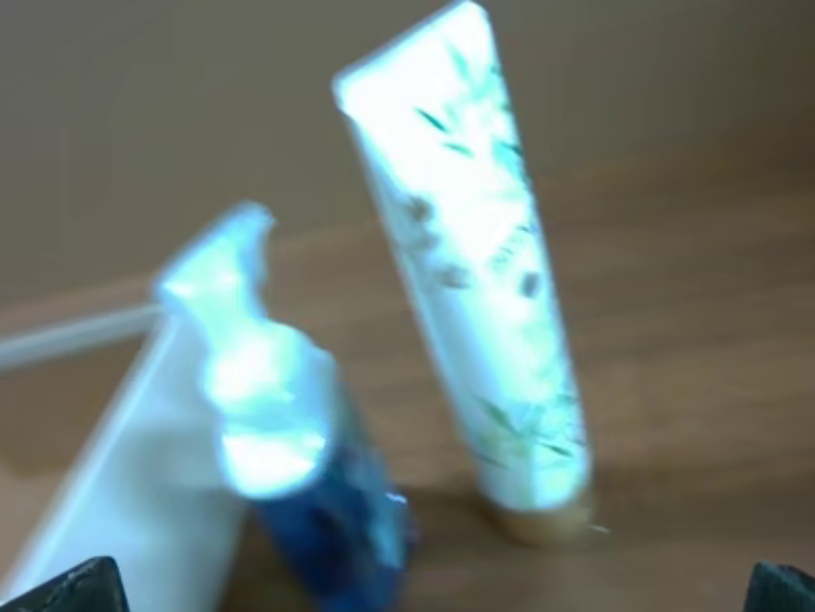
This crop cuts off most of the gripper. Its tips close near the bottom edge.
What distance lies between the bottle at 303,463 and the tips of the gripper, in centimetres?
about 14.2 centimetres
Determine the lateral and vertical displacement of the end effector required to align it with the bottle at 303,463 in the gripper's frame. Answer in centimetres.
5.4 centimetres to the left and 5.8 centimetres down
